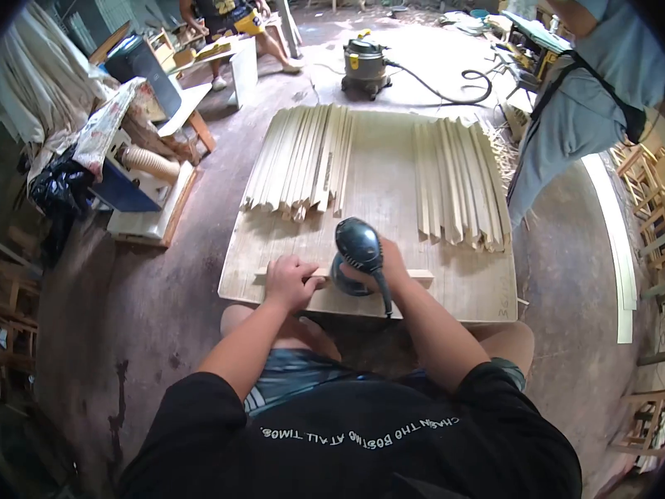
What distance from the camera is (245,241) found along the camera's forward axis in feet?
2.099

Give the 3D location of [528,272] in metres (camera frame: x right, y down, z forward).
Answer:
(1.012, 0.107, 1.037)

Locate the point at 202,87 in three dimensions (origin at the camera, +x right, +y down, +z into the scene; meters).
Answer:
(-0.907, -1.162, 1.380)

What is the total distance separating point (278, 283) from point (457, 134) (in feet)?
2.073

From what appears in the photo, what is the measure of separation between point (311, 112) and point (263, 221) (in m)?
0.386

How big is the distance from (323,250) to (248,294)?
0.688 ft

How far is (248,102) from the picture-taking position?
68.01 inches

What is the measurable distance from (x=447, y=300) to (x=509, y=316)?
17.2 cm

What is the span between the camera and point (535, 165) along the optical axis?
26.81 inches

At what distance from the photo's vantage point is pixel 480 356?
339 mm

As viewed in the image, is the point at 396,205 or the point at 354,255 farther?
the point at 396,205

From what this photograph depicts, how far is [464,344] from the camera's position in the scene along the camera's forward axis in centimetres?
34.4

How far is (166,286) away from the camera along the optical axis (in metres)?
1.207

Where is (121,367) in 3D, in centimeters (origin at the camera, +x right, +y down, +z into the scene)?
(-131.2, 72.6, 105.7)

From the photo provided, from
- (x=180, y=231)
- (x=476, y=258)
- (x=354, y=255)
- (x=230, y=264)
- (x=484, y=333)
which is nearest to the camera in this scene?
(x=354, y=255)

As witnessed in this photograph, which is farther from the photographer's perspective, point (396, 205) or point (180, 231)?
point (180, 231)

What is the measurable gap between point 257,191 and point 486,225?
572 mm

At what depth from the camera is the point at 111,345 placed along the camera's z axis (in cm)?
114.5

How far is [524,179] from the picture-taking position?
2.509 feet

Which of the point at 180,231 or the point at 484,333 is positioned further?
the point at 180,231

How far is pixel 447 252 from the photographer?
569mm

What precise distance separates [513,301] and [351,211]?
0.468m

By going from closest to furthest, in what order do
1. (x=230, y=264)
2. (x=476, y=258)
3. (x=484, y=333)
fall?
(x=484, y=333), (x=476, y=258), (x=230, y=264)
